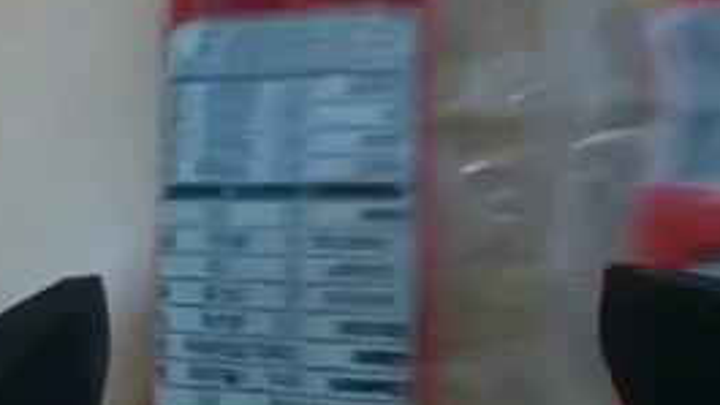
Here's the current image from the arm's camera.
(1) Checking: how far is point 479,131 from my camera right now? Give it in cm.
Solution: Roughly 14.9cm from the viewpoint.
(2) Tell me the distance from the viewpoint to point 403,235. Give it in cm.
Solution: Somewhere near 14.7cm.
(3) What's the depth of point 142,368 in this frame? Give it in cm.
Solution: It's 15.0cm away.
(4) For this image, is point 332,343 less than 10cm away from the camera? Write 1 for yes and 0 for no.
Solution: 0
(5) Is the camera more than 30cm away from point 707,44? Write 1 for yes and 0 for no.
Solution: 0
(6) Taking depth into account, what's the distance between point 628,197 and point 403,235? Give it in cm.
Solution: They're about 3.8cm apart.
